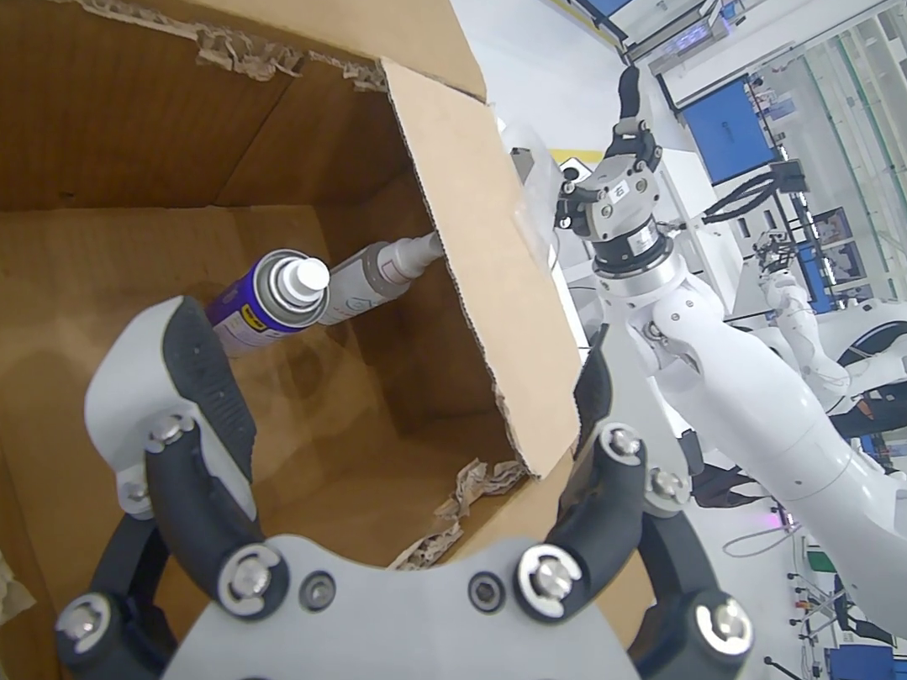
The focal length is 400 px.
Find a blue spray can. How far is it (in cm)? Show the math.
Position in the image: (282, 294)
Edge pixels: (253, 266), (289, 335)
Size in the image = sqrt((289 - 253)^2 + (335 - 266)^2) = 78 px
Actual size: about 4.0 cm
Distance from the camera = focal length * actual size / size in the image = 400 * 4.0 / 78 = 20.5 cm
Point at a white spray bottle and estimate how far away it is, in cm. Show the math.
Position in the image: (383, 270)
Edge pixels: (363, 247), (387, 301)
Size in the image = sqrt((387 - 363)^2 + (301 - 247)^2) = 59 px
Actual size: about 3.8 cm
Distance from the camera = focal length * actual size / size in the image = 400 * 3.8 / 59 = 25.8 cm
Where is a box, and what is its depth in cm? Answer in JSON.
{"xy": [126, 81], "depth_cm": 16.2}
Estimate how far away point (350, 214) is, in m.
0.377
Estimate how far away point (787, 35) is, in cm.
427.6
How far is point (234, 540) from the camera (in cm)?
6.5
